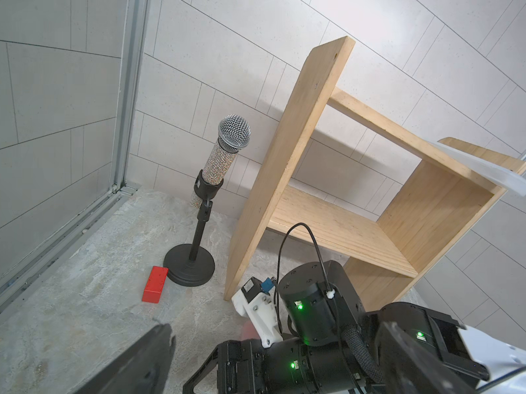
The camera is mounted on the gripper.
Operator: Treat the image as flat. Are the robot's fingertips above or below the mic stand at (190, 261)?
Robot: below
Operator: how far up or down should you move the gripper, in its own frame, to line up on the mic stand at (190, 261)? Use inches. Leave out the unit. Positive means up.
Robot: -9.1
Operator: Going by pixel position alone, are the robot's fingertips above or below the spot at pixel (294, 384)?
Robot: above
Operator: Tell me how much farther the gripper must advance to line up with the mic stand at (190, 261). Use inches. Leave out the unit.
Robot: 12.5
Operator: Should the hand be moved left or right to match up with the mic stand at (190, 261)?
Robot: left
